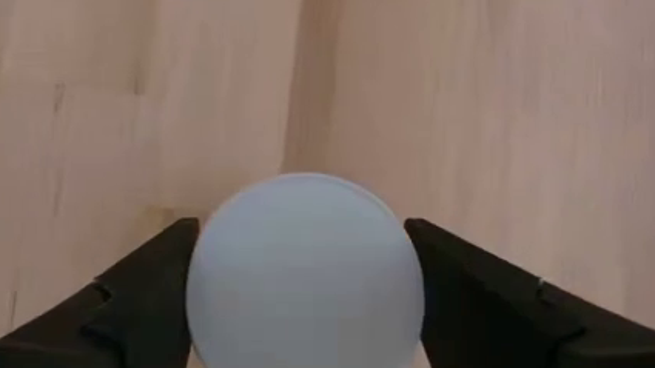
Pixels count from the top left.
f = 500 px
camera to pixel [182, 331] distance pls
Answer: 8.6 cm
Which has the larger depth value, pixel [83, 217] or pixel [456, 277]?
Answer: pixel [83, 217]
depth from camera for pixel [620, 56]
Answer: 17.8 cm
